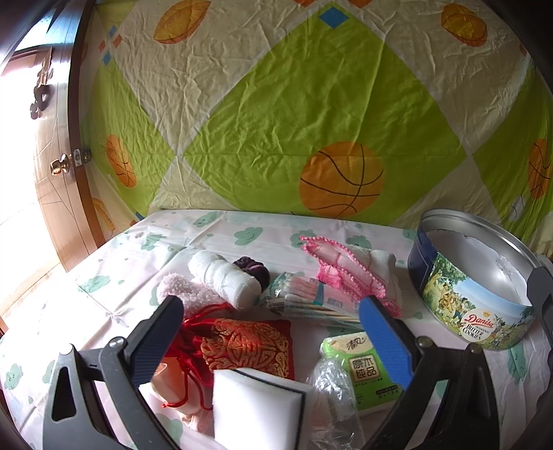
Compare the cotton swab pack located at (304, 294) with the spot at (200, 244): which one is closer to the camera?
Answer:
cotton swab pack located at (304, 294)
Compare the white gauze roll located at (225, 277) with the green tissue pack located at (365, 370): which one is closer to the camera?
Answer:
green tissue pack
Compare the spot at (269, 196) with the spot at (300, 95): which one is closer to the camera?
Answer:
spot at (300, 95)
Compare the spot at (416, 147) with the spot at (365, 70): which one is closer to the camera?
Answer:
spot at (365, 70)
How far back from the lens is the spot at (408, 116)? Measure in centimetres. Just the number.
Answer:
23.5
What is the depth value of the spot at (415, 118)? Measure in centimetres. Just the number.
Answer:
23.3
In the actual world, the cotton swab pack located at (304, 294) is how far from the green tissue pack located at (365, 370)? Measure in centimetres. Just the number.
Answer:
8.6
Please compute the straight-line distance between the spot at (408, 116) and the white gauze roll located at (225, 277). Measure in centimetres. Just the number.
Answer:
34.2
